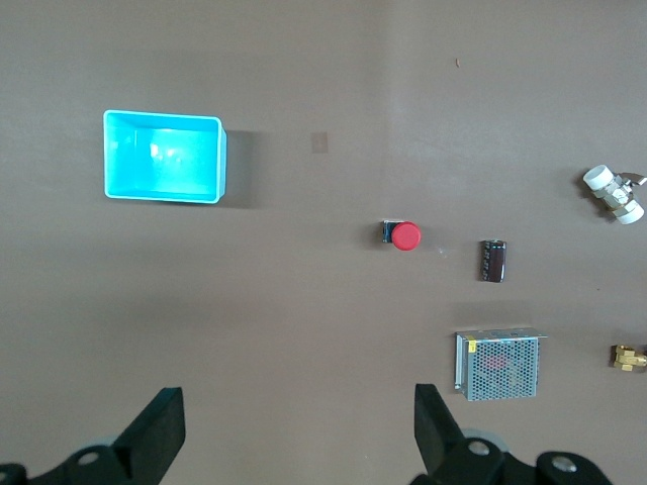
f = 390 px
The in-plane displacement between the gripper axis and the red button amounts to 11 cm right and 4 cm up.
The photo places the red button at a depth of 52 cm.
